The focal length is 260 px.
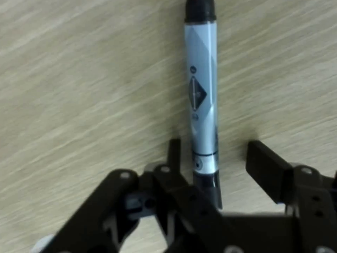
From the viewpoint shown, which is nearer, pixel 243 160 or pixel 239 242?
pixel 239 242

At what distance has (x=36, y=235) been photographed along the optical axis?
0.206 meters

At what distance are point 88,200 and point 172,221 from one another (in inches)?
1.34

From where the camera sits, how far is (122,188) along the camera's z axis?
10.8cm

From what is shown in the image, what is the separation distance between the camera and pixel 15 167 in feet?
0.588

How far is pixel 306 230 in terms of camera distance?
7.7cm

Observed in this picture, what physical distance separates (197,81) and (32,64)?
0.311ft

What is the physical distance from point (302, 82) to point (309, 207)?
0.271ft

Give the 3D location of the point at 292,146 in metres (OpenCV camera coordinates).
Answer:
(0.079, 0.013, 0.165)

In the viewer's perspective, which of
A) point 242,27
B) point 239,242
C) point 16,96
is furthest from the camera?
point 16,96

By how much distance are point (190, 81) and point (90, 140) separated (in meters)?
0.078

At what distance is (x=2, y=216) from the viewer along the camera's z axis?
0.653ft

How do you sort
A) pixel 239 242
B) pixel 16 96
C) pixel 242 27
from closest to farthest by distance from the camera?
pixel 239 242 → pixel 242 27 → pixel 16 96

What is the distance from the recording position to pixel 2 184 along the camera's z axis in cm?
18.6

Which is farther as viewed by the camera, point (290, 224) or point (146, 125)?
point (146, 125)

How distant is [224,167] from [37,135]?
0.412 feet

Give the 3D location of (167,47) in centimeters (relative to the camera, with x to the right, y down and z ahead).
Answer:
(-0.1, -4.4, 14.1)

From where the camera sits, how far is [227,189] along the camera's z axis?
18.2 centimetres

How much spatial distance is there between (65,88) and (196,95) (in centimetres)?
7.8

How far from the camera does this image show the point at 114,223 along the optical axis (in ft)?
0.317

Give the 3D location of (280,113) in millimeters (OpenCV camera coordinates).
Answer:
(68, -8, 156)

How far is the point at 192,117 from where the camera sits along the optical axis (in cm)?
14.4

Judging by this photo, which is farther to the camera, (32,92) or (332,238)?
(32,92)
